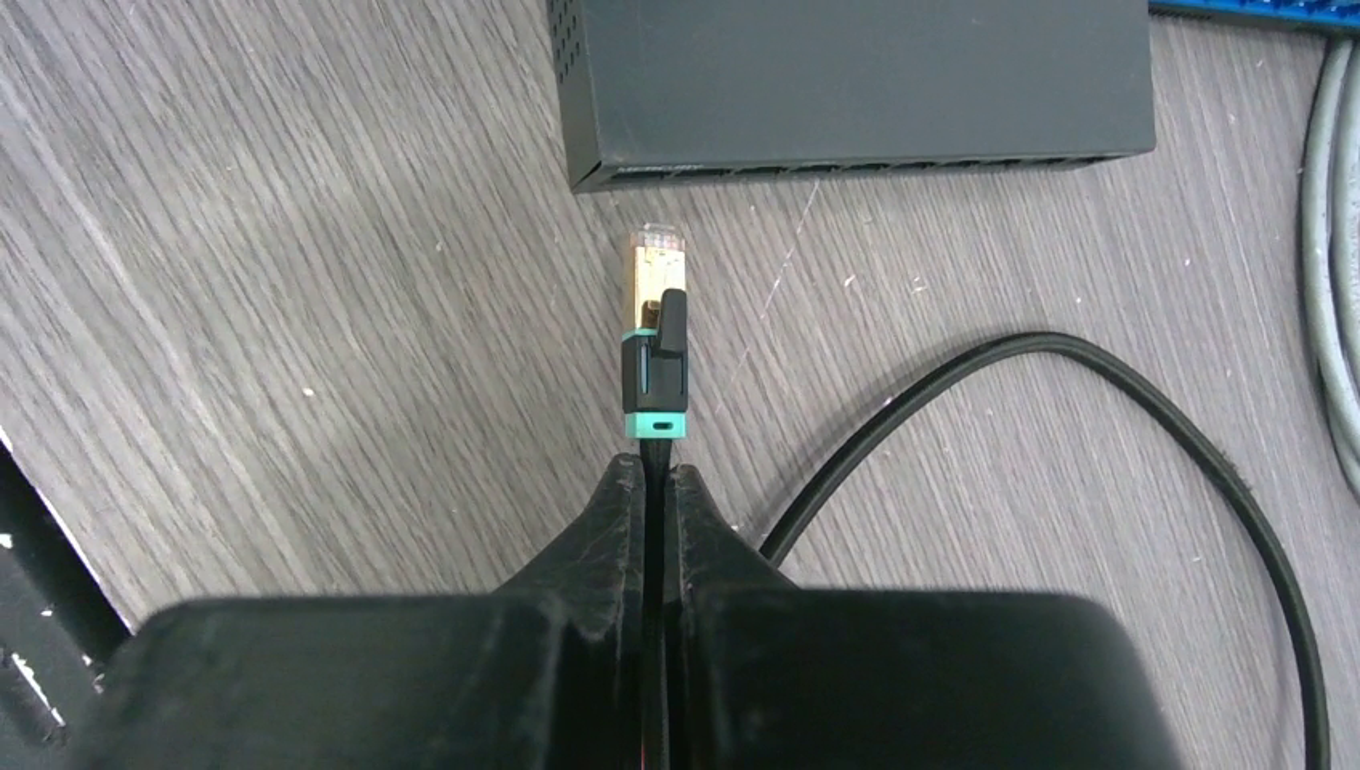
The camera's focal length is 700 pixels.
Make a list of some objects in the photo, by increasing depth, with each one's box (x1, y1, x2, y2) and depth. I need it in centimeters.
1. blue plastic object: [625, 412, 686, 440]; 13.2 cm
2. black metal box: [547, 0, 1155, 191]; 13.5 cm
3. gray cable: [1301, 42, 1360, 496]; 24.6 cm

